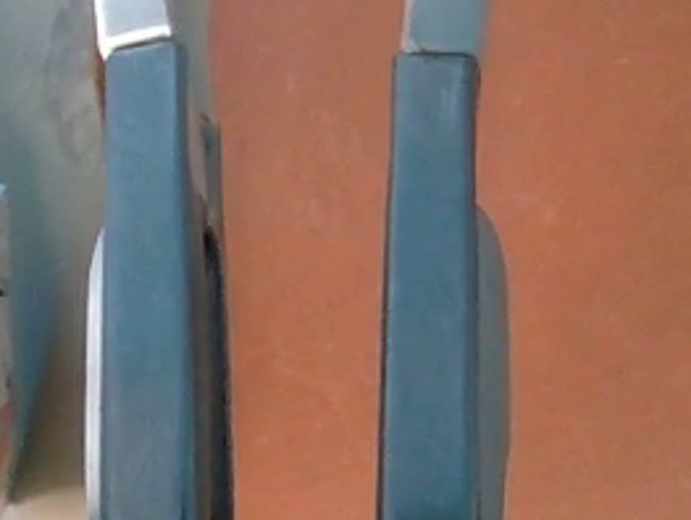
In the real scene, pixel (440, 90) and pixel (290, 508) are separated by 274 mm, point to point.
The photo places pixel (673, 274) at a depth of 216 mm.
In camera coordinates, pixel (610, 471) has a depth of 233 mm.
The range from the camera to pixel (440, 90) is 85 mm.
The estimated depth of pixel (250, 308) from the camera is 349 mm.
